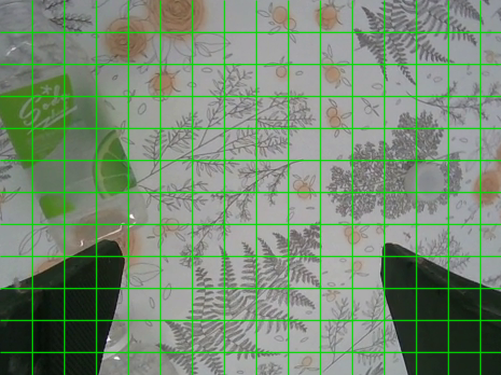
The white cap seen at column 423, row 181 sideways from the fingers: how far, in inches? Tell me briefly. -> Should be 5.7 inches right.
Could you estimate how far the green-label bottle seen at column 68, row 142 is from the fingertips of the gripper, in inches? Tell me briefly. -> 5.4 inches in a straight line.
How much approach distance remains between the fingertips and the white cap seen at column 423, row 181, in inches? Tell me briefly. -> 6.1 inches along the approach axis.
